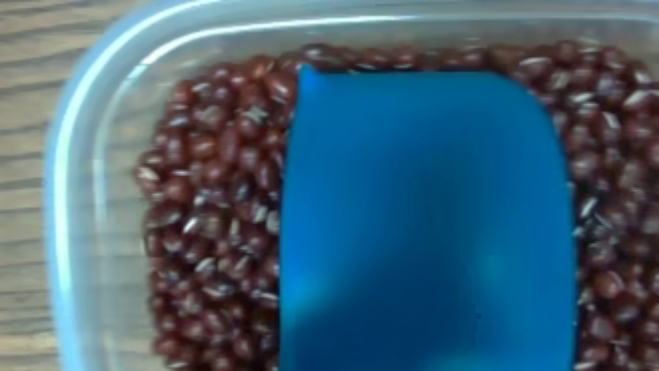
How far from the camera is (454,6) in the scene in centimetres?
20.0

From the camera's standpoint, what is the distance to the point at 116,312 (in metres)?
0.20

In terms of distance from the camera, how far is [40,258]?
0.667ft

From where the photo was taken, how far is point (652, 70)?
20.0 cm

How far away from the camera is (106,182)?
0.20 m

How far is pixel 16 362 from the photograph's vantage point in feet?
0.68

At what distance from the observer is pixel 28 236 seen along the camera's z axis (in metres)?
0.20

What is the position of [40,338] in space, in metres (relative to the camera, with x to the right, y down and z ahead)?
(-0.095, 0.050, 0.205)

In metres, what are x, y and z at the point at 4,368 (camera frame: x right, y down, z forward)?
(-0.108, 0.061, 0.206)

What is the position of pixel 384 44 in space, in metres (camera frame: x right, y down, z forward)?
(0.016, -0.042, 0.200)

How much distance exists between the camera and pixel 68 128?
0.645 ft

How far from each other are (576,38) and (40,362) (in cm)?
19.7

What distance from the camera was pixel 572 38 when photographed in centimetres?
20.0
